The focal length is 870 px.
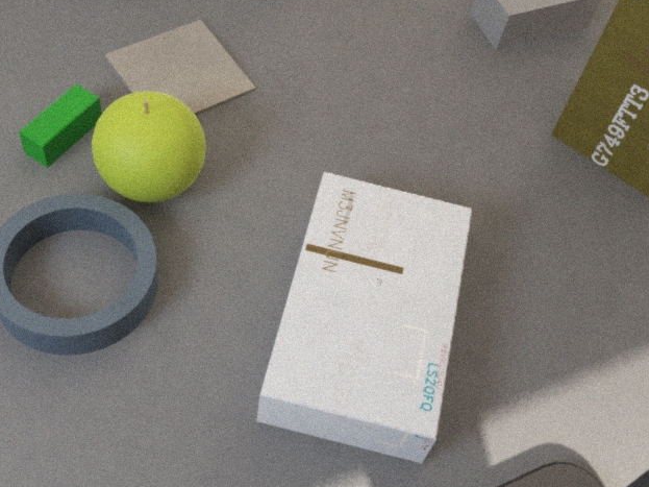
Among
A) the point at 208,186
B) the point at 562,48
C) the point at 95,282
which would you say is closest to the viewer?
the point at 95,282

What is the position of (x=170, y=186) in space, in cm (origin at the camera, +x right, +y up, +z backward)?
(-9.4, 3.5, -53.6)

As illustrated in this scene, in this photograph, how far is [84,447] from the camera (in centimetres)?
47.8

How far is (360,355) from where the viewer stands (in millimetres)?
483

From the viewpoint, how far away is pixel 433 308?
0.505m

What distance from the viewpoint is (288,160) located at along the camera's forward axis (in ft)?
1.974

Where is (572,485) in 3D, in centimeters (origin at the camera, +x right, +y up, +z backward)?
(13.8, -13.5, -48.6)

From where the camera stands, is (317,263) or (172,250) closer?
(317,263)

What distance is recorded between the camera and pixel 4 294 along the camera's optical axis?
1.626ft

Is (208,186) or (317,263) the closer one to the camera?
(317,263)

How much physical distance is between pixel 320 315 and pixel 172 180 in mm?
126

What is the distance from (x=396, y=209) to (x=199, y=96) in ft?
0.574

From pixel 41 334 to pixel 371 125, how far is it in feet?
0.896

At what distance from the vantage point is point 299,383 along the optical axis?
470 mm

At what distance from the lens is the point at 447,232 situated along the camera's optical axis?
0.536m

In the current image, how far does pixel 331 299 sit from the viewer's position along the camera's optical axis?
0.500 meters

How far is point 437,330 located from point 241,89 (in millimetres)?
240
